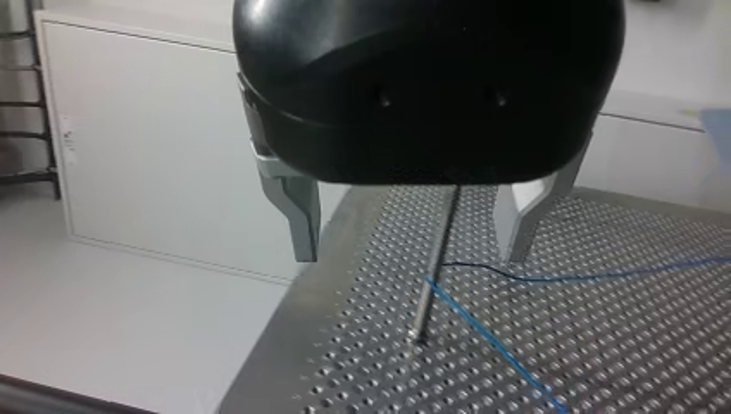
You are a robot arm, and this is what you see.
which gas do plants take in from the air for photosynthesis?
carbon dioxide

How far does point column 235, row 283 lie from the point of view of this shot? No need to be exact.
That's 1.6 m.

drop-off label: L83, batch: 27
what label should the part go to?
label L83

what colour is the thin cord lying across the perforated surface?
The thin cord is blue.

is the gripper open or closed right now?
The gripper is open, with its two fingers spread well apart.

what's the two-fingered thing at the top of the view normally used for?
It's a gripper, normally used for grabbing and holding objects.

